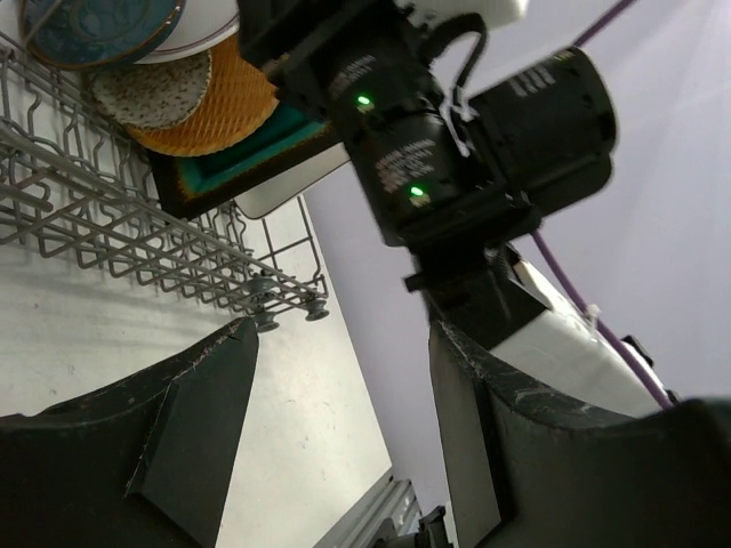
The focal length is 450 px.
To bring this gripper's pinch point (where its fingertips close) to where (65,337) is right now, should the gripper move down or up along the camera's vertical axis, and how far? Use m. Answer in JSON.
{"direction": "down", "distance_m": 0.022}

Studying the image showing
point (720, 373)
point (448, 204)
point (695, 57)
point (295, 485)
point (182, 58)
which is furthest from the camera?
point (695, 57)

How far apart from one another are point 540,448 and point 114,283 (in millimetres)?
364

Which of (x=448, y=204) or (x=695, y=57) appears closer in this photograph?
(x=448, y=204)

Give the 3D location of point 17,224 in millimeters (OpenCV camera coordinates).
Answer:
(-214, -34, 279)

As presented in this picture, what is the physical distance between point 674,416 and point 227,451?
107 mm

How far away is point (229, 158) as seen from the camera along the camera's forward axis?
1.415 ft

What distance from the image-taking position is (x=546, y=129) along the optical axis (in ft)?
0.66

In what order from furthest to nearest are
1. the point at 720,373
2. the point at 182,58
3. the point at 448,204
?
the point at 720,373 > the point at 182,58 > the point at 448,204

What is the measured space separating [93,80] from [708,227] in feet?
3.07

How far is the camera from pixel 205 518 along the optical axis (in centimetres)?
10.2

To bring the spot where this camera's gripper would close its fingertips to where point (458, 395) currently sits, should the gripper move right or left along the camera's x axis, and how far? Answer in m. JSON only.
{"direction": "right", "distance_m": 0.029}

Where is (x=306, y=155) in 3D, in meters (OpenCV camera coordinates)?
(-0.045, -0.110, 0.403)

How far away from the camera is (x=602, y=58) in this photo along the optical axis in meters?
0.88

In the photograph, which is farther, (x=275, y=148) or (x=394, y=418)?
(x=394, y=418)

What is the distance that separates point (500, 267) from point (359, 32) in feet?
0.48

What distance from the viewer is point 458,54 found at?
2.885 feet

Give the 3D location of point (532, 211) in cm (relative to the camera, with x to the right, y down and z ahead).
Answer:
(8.9, -3.4, 22.6)

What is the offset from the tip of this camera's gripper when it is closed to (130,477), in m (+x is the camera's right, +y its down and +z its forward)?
(-0.030, 0.015, -0.080)

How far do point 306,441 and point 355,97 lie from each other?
447 mm

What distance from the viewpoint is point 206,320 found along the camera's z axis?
45.2cm

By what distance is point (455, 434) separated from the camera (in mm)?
107

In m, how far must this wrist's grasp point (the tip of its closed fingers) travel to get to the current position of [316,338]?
0.59

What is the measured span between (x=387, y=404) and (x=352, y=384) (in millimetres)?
143

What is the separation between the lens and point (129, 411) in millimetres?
72

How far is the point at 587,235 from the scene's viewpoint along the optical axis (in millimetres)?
839

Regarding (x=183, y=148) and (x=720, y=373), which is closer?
(x=183, y=148)
